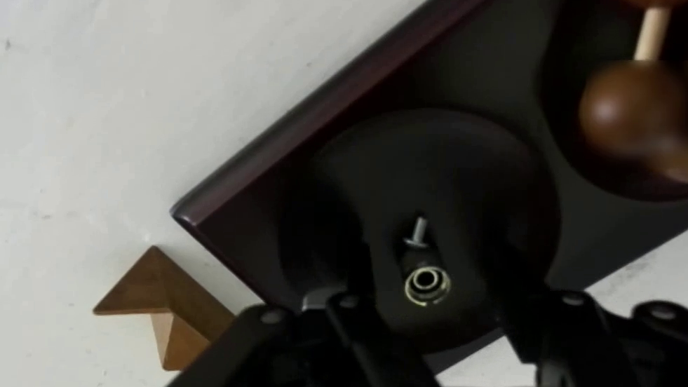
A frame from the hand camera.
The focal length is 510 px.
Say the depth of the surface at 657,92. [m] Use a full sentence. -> The surface at 657,92 lies at roughly 0.12 metres from the camera.
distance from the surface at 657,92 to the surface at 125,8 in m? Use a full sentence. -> Between the surface at 657,92 and the surface at 125,8, the distance is 0.14 metres.
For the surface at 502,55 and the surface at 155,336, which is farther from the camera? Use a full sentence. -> Seen from the camera, of the surface at 502,55 and the surface at 155,336 the further one is the surface at 155,336.
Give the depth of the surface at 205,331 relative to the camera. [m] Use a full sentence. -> Measured from the camera, the surface at 205,331 is 0.17 metres away.
